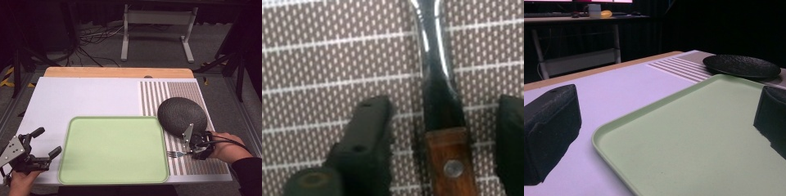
(1) Would you say the fork @ [451, 171] lies more than 0.2 m from where the camera is?
Solution: no
(2) How far would I have to move to get from the striped placemat @ [277, 30] to the fork @ [451, 171] in a straight line? Reply in plain English.
Solution: That's roughly 0.067 m.
(3) How far do you reckon the surface at [441, 187] is from the surface at [458, 182]? Reply in plain English.
Solution: approx 0.005 m
(4) How far does the camera sit from the striped placemat @ [277, 30]? Reply in plain English.
Solution: The striped placemat @ [277, 30] sits about 0.105 m away.
